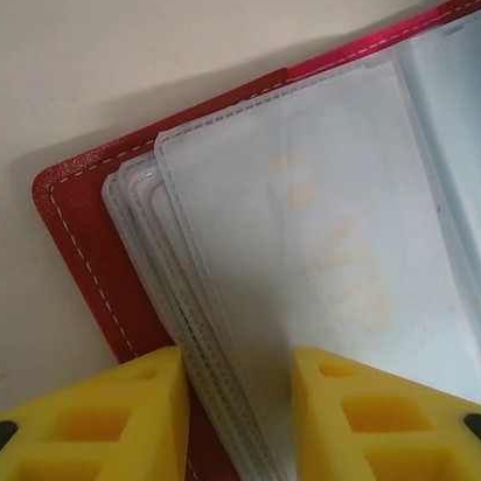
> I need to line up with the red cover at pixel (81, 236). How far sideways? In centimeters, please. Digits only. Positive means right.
-3.1
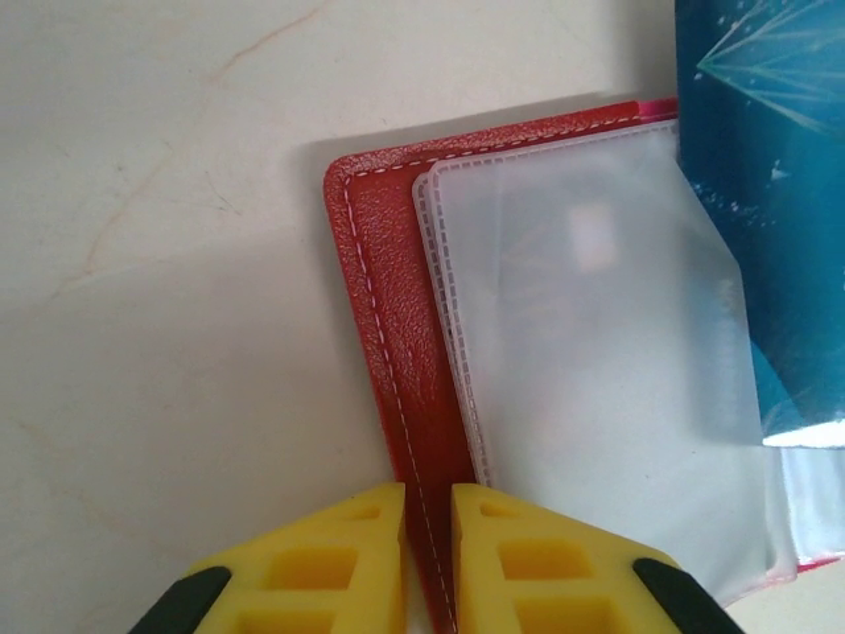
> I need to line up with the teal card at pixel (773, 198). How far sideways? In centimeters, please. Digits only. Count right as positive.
5.7
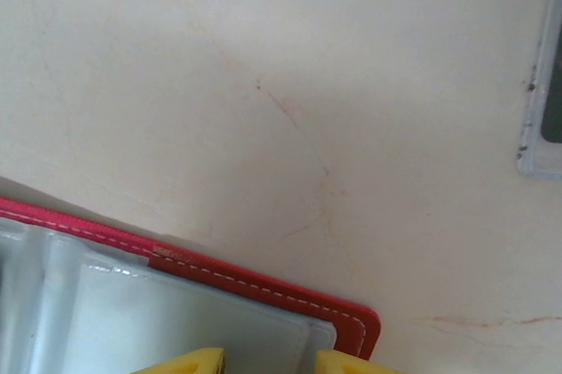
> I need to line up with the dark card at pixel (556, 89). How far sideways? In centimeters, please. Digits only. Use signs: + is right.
6.1
